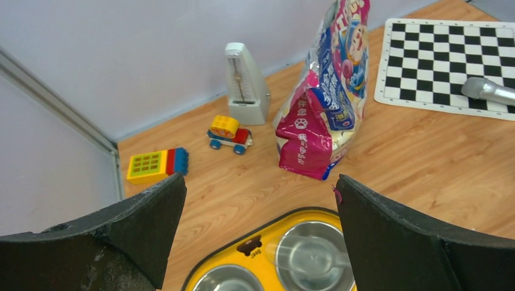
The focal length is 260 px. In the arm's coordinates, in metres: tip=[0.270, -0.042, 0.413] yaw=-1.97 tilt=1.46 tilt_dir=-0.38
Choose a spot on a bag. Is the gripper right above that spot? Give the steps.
Bag: pixel (319, 117)
Spot straight below the gripper: (299, 270)
Offset right in the picture ≈ 0.056 m
Offset up in the picture ≈ 0.200 m
Picture right, in the arm's axes = (cos(yaw), sin(yaw)) = (cos(-1.97), sin(-1.97)) = (-0.389, -0.921)
Picture up, in the arm's axes = (-sin(yaw), cos(yaw)) = (0.921, -0.389)
Move = offset right × picture right + offset up × picture up = 0.056 × (-0.389, -0.921) + 0.200 × (0.921, -0.389) = (0.162, -0.129) m
Target = tip + move = (0.270, -0.042) + (0.162, -0.129) = (0.432, -0.171) m
Length of the move = √(0.162² + (-0.129)²) = 0.207 m
Lined up (within 0.02 m)? 0.207 ≥ 0.02, so no
